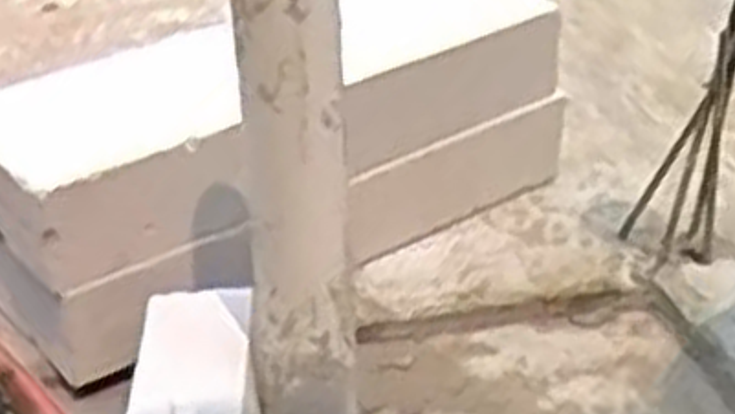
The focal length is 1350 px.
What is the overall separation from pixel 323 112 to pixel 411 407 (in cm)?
34.5

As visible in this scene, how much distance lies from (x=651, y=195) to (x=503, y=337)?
0.255m

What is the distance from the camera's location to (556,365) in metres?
1.281

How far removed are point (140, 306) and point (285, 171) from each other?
24.7 centimetres

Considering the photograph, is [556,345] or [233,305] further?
[556,345]

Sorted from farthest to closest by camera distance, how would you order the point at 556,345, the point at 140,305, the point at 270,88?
the point at 556,345 > the point at 140,305 > the point at 270,88

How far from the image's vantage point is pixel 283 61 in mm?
933

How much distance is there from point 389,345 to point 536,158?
351mm

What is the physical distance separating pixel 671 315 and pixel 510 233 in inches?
8.09

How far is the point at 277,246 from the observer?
1026mm

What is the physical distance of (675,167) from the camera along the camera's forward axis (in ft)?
4.547

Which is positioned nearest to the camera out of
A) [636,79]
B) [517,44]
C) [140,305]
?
[140,305]

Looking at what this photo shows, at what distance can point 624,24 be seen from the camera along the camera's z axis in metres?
2.036

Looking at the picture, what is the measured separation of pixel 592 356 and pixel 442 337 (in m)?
0.144

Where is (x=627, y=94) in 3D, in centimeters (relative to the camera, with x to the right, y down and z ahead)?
(35.4, -15.3, 182.2)

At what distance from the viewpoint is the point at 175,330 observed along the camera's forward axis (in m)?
1.140

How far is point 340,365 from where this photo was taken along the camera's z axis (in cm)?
108.2

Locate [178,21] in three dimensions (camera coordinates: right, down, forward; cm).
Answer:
(-28.1, -27.6, 199.1)

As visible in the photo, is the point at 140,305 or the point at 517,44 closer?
the point at 140,305

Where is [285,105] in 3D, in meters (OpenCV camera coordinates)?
(-0.058, -0.072, 0.952)

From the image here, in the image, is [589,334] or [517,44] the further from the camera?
[517,44]

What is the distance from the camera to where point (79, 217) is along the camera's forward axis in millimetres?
1167

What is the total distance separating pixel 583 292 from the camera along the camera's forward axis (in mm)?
1351
